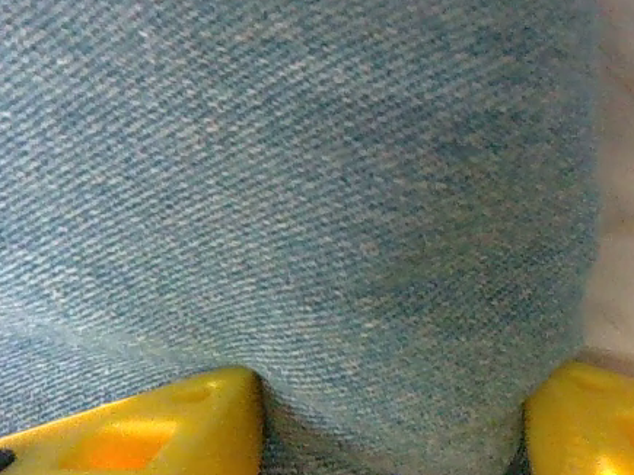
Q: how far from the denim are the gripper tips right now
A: That's about 57mm.
